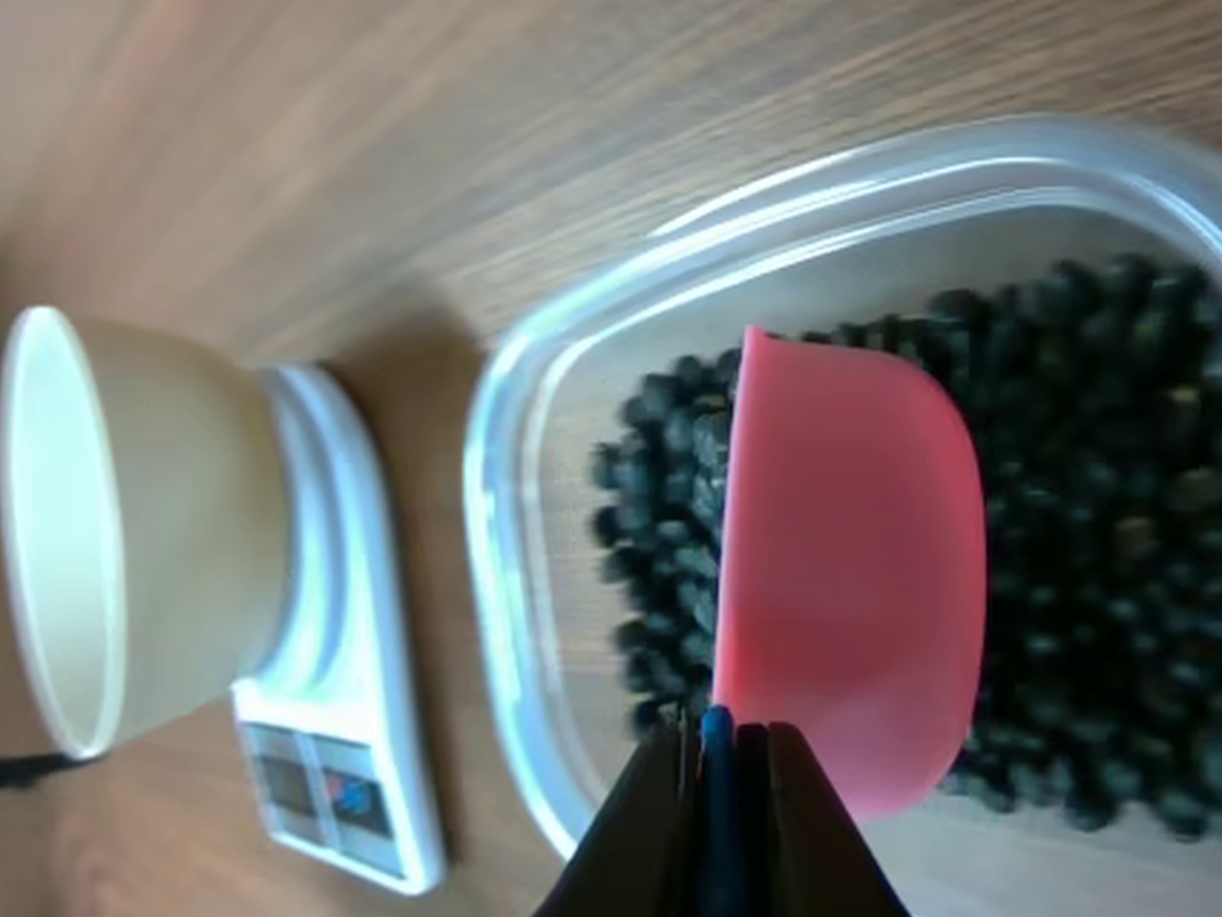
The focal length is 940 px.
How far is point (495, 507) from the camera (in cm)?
19.4
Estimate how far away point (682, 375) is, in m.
0.188
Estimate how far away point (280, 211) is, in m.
0.434
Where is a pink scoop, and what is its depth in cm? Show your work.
Pixel: (849, 559)
Opposite edges: (721, 565), (985, 585)
Apparent size = √((985 − 721)² + (585 − 565)²) = 265 px
True size ≈ 3.6 cm
Distance = focal length × true size ÷ apparent size = 940 × 3.6 ÷ 265 = 12.8 cm
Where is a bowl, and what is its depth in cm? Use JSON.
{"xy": [953, 208], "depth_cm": 12.5}
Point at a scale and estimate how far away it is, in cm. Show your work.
Pixel: (326, 720)
Opposite edges: (273, 370), (353, 872)
Apparent size = √((353 − 273)² + (872 − 370)²) = 508 px
True size ≈ 21.2 cm
Distance = focal length × true size ÷ apparent size = 940 × 21.2 ÷ 508 = 39.2 cm
